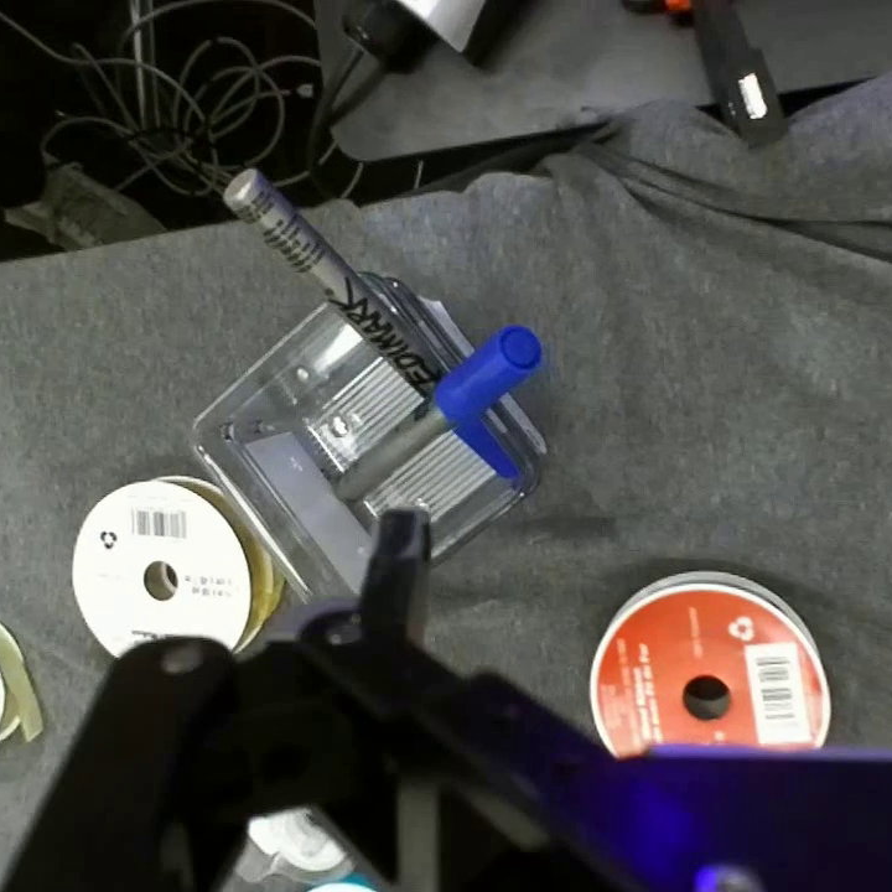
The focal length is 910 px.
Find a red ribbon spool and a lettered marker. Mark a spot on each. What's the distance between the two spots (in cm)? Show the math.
Red ribbon spool: pixel (710, 658), depth ≈ 38.9 cm
Lettered marker: pixel (337, 278), depth ≈ 30.9 cm
Offset in the image plane ≈ 20.6 cm
Depth offset = 38.9 - 30.9 = 8.0 cm
Distance = sqrt(offset in the image plane^2 + depth offset^2) = sqrt(20.6^2 + 8.0^2) = 22.1 cm
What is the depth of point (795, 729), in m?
0.386
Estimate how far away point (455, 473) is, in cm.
37.9
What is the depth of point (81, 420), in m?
0.479
